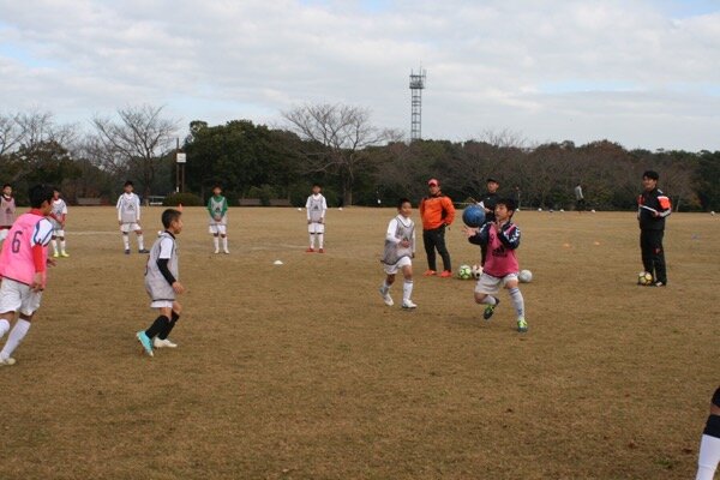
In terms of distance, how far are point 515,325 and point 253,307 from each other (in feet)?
13.0

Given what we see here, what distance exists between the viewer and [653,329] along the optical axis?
946 cm

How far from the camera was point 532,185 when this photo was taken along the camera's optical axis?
194 ft

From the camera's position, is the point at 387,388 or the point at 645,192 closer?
the point at 387,388

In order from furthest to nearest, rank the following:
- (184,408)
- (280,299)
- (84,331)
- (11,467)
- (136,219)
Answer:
(136,219) > (280,299) > (84,331) > (184,408) > (11,467)

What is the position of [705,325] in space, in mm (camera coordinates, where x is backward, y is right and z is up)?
(-9742, 4662, -1160)

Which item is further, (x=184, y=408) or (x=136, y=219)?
(x=136, y=219)

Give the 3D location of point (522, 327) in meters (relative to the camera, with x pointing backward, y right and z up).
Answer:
(-9.21, 2.08, -1.11)

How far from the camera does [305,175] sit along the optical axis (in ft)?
213

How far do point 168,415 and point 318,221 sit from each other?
584 inches

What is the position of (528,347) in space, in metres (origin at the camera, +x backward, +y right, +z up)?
(-8.36, 1.96, -1.25)

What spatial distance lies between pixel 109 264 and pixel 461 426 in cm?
1306

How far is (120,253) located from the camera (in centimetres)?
1950

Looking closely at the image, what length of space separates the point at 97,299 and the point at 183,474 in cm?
773

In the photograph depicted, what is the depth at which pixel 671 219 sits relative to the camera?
145ft

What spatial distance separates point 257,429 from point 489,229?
16.3 ft

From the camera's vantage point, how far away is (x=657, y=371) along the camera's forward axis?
23.8 feet

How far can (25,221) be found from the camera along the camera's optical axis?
24.0 ft

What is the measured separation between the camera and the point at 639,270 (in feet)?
54.1

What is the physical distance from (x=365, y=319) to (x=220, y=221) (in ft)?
35.2

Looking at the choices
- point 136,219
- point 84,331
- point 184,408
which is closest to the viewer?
point 184,408

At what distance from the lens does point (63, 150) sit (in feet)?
188
